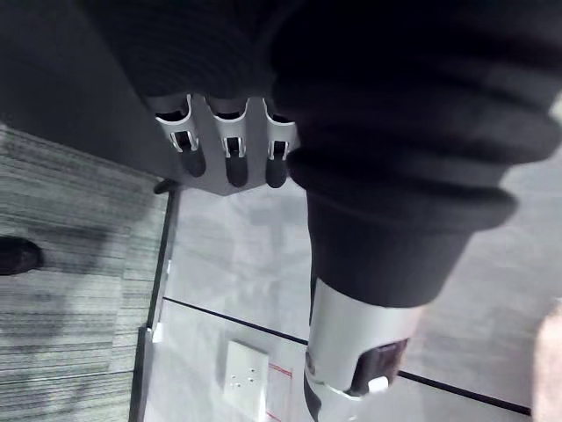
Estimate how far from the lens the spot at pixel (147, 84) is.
The spot at pixel (147, 84) appears at a camera distance of 7.8 centimeters.
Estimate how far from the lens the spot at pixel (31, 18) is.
The spot at pixel (31, 18) appears at a camera distance of 14.1 centimeters.
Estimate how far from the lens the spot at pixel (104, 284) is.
The spot at pixel (104, 284) appears at a camera distance of 60.3 centimeters.
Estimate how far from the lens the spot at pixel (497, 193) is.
The spot at pixel (497, 193) appears at a camera distance of 6.2 centimeters.
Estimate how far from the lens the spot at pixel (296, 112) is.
The spot at pixel (296, 112) appears at a camera distance of 6.9 centimeters.
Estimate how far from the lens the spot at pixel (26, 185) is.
The spot at pixel (26, 185) appears at a camera distance of 51.4 centimeters.
